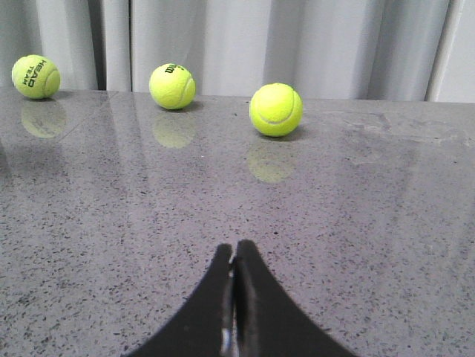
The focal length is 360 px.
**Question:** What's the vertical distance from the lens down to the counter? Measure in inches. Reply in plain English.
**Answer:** The camera is at 6.4 inches.

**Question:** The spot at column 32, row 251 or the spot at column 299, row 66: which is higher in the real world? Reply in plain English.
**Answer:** It's the spot at column 299, row 66.

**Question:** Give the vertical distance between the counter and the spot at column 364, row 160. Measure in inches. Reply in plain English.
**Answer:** Its height is 0.0 inches.

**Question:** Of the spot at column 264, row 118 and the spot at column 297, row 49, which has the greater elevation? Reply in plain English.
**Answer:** The spot at column 297, row 49 is higher.

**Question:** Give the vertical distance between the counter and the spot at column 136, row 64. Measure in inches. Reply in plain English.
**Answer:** Its height is 1.9 inches.

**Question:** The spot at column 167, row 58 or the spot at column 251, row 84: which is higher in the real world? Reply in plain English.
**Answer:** It's the spot at column 167, row 58.

